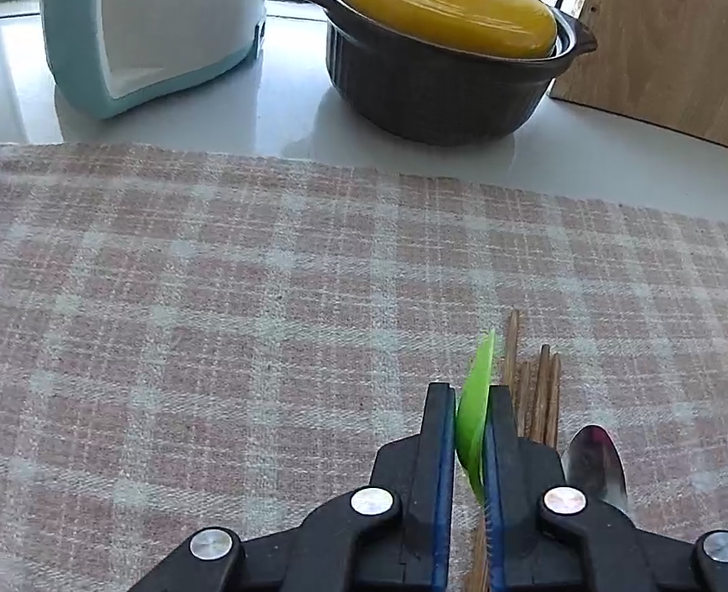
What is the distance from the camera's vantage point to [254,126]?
0.297 m

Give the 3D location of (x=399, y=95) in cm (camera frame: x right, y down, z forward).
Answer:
(1.7, -11.3, 27.7)

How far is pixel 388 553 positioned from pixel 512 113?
0.284 m

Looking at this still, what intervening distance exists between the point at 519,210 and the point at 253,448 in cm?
19.5

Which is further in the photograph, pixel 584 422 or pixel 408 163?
pixel 408 163

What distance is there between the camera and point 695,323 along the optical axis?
0.251 m

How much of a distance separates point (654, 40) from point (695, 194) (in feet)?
0.439

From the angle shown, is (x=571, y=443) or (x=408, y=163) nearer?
(x=571, y=443)

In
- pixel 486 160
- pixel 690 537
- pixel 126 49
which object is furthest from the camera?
pixel 486 160

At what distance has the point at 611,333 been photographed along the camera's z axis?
239 mm

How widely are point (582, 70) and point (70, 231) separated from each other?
1.243ft

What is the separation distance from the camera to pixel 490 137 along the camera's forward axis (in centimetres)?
31.0

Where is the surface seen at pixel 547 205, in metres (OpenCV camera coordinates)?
(0.108, -0.054, 0.291)

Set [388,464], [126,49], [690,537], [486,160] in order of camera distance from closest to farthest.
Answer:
[388,464] < [690,537] < [126,49] < [486,160]

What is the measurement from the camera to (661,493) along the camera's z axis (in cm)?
18.8

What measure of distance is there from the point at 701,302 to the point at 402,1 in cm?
24.8

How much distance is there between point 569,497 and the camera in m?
0.074

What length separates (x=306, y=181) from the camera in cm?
27.2

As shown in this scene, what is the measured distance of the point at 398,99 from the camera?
0.279 meters

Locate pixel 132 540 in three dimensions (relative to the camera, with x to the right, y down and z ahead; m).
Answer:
(-0.086, 0.086, 0.156)

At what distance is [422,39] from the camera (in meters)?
0.238

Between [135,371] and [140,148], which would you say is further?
[140,148]

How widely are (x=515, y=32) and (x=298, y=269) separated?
17.7 cm
